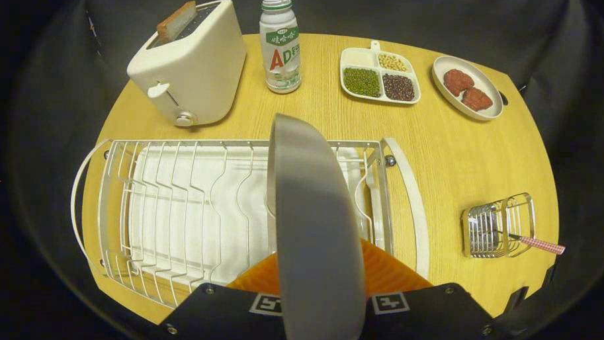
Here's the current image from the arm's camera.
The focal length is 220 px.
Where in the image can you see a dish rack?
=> 194,213
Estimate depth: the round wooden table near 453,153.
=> Approximately 315 mm
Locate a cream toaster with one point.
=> 194,67
